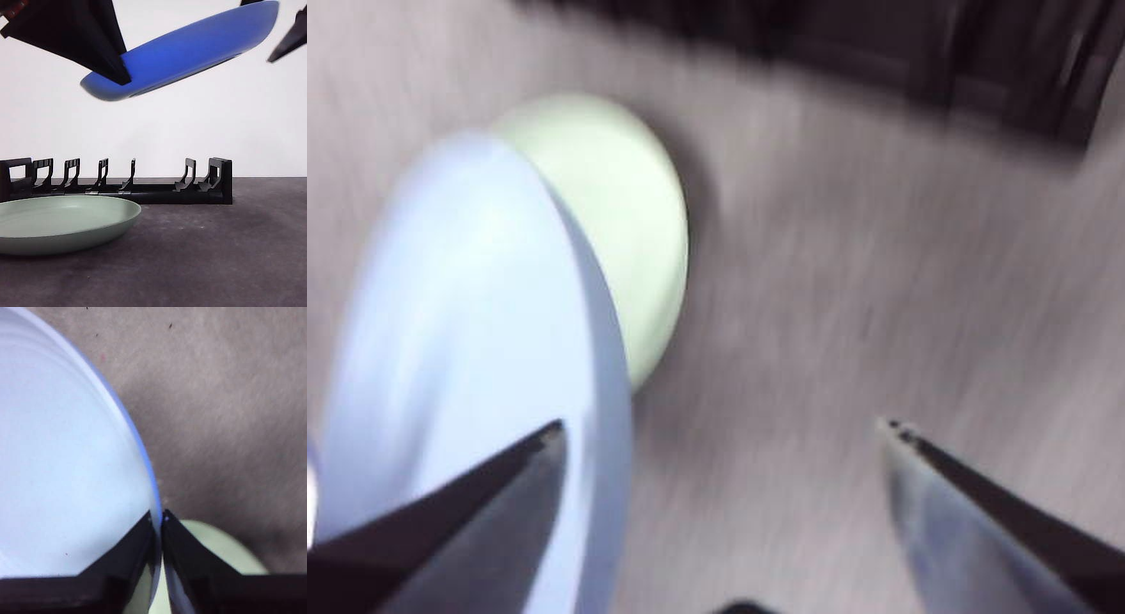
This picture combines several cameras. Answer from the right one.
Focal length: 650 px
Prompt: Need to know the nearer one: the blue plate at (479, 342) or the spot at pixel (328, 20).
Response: The blue plate at (479, 342)

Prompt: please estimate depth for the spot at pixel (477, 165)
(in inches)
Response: Roughly 9.5 in

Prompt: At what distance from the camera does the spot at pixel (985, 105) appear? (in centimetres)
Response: Roughly 32.1 cm

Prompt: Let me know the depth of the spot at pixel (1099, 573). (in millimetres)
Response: Roughly 77 mm

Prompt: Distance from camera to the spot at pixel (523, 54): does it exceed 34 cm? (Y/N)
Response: Y

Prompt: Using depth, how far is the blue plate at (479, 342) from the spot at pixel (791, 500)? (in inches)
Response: Roughly 7.7 in

